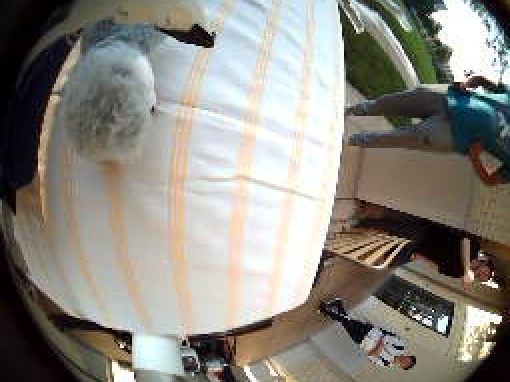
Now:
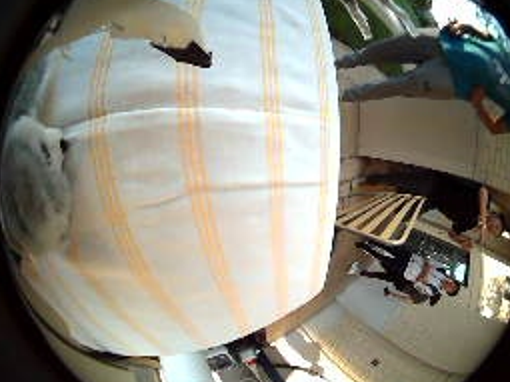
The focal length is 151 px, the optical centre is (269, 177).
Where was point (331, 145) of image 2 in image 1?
[330, 173]
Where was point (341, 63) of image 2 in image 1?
[353, 109]
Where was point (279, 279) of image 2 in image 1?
[273, 272]
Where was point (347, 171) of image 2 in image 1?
[342, 211]
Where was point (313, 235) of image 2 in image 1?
[307, 240]
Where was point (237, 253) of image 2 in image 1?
[251, 235]
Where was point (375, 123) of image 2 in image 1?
[375, 169]
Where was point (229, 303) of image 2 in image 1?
[228, 283]
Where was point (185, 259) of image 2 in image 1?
[213, 228]
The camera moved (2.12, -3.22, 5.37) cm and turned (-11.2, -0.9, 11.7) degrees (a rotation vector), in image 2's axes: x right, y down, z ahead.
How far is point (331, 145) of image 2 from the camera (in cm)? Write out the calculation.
Match in image 1: (330, 173)
Lens distortion: small
With the camera's turn undone = (330, 173) rotated by (11.2, 0.9, -11.7) degrees = (330, 130)
Parallax in y = 130 − 145 = -15 px
Pixels from centre = 130 − 177 = -47 px
Depth = (focal length × move down − pixels from centre × move ahead) ÷ parallax = (151 × (-3.22) − (-47) × 5.37) ÷ (-15) = (-486.22 − (-252.39)) ÷ (-15) = -233.83 ÷ (-15) = 15.6 cm
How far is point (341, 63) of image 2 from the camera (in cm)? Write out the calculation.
Match in image 1: (353, 109)
Lens distortion: too large to triangulate
Estimated depth ≈ 91.6 cm
